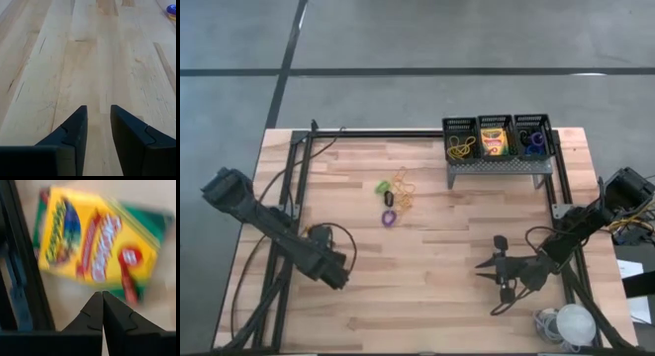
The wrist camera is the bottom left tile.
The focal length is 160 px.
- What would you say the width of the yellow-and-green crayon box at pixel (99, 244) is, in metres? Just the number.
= 0.074
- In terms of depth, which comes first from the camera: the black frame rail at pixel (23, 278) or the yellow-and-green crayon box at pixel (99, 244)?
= yellow-and-green crayon box
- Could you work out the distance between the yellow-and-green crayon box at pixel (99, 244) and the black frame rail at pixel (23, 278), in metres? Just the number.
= 0.080
